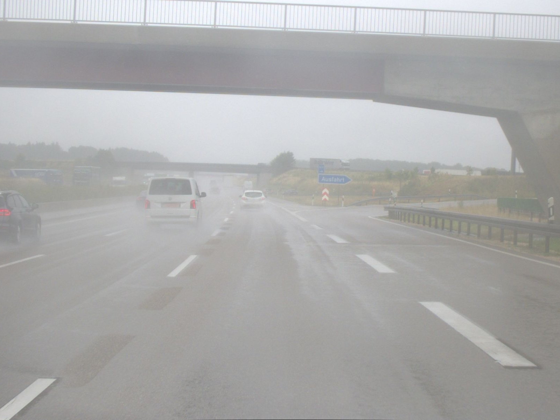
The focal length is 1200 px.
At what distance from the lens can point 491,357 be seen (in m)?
11.2

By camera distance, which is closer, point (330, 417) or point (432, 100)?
point (330, 417)

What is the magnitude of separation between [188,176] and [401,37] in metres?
8.99

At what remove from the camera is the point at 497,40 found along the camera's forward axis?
4252 centimetres

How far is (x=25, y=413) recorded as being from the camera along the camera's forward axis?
26.7 feet

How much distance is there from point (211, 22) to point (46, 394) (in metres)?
34.3

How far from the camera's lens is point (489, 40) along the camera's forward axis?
42.5 metres

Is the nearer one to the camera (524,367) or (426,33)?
(524,367)

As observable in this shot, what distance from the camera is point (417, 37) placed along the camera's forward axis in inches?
1671

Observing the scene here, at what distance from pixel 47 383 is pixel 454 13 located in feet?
115

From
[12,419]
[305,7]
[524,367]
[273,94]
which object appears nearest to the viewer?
[12,419]

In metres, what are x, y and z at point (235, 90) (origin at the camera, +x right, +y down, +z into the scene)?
(-1.74, -4.62, 46.71)

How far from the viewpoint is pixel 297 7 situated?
4234cm

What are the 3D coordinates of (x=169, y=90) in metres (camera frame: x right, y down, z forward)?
(-4.32, -4.61, 46.80)

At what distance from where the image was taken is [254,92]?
153 ft

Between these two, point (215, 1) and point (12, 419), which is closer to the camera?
point (12, 419)

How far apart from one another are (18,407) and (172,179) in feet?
106

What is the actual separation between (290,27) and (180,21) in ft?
12.8

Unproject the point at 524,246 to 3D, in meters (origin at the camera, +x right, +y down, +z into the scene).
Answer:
(6.74, 1.01, 33.04)

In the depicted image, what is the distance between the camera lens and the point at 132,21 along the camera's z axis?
42339 mm

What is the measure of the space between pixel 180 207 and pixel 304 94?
8504 mm

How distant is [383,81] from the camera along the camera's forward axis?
43.7 meters

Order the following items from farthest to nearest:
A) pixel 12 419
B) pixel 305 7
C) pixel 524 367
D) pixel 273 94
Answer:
1. pixel 273 94
2. pixel 305 7
3. pixel 524 367
4. pixel 12 419
